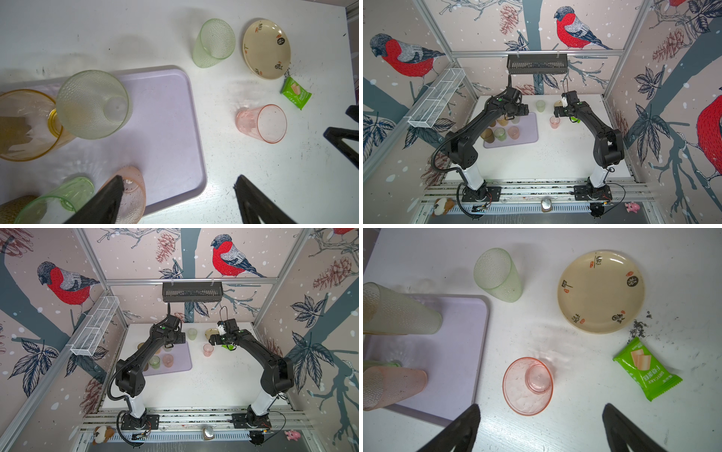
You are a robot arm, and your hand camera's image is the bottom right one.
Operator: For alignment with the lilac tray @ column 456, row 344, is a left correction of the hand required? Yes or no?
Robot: yes
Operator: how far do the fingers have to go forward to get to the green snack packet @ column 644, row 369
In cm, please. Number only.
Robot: 9.2
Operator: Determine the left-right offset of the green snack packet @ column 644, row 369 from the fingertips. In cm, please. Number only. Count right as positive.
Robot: +16.3
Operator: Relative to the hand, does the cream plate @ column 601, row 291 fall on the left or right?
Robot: right
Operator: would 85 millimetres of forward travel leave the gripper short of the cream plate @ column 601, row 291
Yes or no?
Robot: yes
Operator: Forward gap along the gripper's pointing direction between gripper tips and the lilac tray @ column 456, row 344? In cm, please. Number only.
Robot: 20.1
